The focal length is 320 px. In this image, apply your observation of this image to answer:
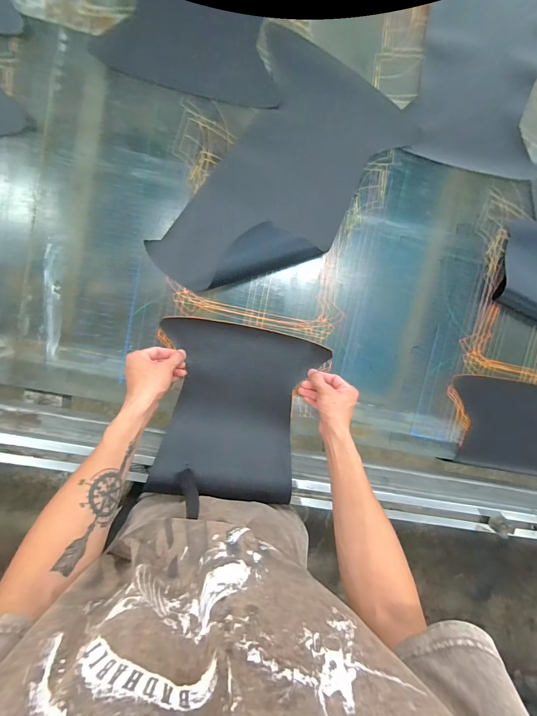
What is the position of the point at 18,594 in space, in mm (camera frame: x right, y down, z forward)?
(-244, 231, 316)

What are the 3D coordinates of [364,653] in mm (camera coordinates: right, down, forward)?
(73, 224, 246)

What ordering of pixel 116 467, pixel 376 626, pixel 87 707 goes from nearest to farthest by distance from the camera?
pixel 87 707
pixel 376 626
pixel 116 467

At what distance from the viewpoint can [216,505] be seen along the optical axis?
0.534 metres

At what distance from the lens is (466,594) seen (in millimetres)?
1678

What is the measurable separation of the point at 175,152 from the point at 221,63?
0.552 ft

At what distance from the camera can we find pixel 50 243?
0.547 metres

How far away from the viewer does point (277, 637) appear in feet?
0.804

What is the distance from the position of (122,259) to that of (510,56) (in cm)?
78.8

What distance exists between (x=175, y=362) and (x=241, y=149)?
1.259 ft

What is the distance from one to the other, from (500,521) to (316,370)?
1.585ft

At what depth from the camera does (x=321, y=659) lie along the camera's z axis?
0.232 metres

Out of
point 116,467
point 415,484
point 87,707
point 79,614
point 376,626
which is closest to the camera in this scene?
point 87,707

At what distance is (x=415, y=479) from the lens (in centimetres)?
66.8

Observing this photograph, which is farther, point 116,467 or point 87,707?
point 116,467

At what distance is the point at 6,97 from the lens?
50.9 cm

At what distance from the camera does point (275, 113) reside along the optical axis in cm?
56.0

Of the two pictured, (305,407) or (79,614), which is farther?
(305,407)

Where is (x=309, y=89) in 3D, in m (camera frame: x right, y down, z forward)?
(0.070, -0.463, 0.558)

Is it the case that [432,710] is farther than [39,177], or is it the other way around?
[39,177]

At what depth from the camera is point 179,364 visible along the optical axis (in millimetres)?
558

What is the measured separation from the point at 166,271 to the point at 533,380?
759mm

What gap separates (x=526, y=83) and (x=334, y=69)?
14.36 inches
